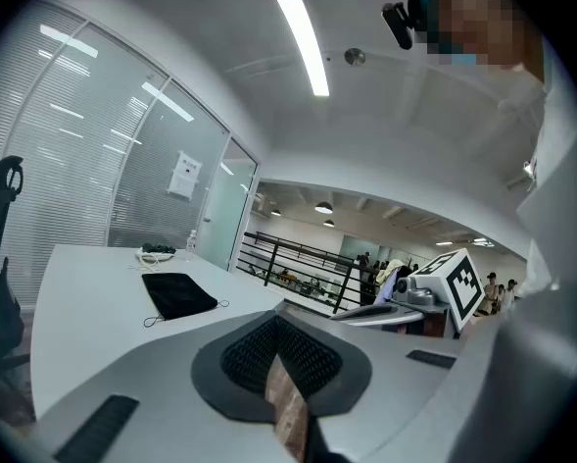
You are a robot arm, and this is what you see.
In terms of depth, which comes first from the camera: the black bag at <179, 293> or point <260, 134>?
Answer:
the black bag at <179, 293>
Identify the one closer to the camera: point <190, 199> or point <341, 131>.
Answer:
point <190, 199>
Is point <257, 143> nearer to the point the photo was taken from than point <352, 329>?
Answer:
no
